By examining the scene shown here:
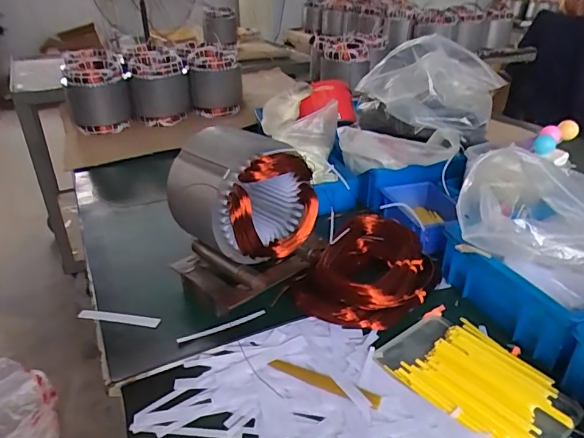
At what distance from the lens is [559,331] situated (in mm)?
478

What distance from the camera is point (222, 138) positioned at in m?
0.557

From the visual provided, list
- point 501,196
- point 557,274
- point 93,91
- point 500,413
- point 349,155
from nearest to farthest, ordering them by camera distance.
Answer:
point 500,413, point 557,274, point 501,196, point 349,155, point 93,91

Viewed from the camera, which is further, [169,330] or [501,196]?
[501,196]

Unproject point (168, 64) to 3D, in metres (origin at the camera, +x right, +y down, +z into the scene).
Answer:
(-0.329, -0.412, 1.214)

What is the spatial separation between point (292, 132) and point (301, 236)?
0.295 m

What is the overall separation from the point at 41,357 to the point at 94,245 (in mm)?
1238

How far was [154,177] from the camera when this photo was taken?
3.442 ft

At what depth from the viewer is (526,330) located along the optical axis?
517 mm

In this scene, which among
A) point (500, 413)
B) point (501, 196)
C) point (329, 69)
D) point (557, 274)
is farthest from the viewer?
point (329, 69)

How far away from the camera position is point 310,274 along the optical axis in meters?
0.590

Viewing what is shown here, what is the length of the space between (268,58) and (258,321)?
1.544 metres

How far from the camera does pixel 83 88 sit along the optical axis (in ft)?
3.724

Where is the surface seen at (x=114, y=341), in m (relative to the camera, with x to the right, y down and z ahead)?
(-0.206, 0.142, 0.529)

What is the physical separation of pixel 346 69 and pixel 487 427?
1.246 m

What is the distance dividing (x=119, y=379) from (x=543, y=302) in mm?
462

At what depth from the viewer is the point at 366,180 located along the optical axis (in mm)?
788

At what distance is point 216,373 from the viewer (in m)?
0.496

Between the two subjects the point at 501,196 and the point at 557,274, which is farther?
the point at 501,196

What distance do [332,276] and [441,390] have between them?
7.02 inches

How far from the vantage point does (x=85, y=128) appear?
120.0cm

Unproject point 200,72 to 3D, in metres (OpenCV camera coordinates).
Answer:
(-0.250, -0.401, 1.245)

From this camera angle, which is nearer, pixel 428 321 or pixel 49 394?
pixel 428 321
